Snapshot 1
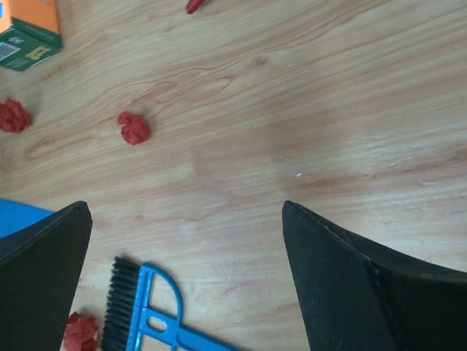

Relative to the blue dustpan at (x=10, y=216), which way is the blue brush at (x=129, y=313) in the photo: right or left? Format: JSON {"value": "right"}
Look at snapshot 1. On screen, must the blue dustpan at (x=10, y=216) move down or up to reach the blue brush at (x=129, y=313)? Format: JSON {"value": "down"}
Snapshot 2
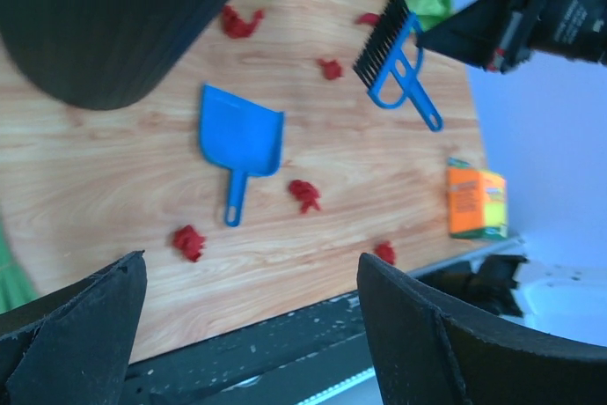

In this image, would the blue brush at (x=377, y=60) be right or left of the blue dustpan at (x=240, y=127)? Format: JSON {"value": "right"}
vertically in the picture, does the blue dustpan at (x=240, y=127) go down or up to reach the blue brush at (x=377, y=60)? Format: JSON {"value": "up"}
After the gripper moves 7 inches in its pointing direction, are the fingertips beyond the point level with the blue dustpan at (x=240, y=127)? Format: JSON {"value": false}
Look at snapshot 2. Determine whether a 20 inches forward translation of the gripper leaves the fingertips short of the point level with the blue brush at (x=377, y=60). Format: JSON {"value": false}
